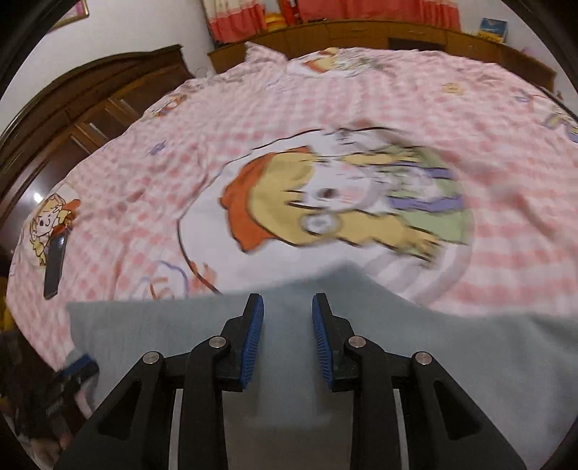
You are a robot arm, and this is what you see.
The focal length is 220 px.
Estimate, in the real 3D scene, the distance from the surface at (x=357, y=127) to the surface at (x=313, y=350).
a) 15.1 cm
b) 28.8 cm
b

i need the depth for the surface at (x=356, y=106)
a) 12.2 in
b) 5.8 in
a

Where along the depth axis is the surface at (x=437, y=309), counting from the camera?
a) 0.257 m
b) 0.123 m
b

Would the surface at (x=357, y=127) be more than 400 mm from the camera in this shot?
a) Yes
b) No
b

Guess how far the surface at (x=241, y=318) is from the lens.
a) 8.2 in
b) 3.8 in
b

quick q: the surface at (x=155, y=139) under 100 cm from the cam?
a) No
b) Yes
b

